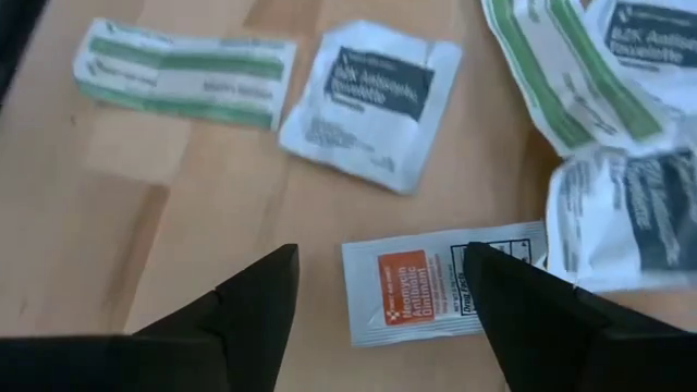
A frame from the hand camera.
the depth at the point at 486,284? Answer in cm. Approximately 9.2 cm.
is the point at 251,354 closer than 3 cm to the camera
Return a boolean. False
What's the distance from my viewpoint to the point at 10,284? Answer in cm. Approximately 13.3 cm.
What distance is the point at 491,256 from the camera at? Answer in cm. Approximately 9.3 cm.
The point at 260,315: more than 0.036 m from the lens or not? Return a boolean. True
